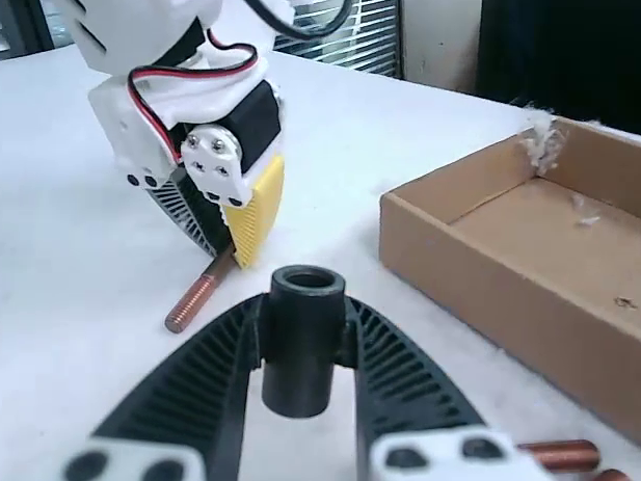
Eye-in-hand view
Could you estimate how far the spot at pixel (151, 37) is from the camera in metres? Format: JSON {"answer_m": 0.167}
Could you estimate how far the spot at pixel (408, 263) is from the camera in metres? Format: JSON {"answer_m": 0.228}
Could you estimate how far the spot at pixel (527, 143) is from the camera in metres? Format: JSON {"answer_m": 0.264}
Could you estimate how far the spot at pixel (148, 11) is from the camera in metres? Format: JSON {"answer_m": 0.159}
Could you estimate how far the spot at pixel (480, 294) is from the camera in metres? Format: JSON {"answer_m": 0.195}
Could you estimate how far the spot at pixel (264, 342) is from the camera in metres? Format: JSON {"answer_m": 0.122}
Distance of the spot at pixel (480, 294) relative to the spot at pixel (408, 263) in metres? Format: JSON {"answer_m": 0.043}
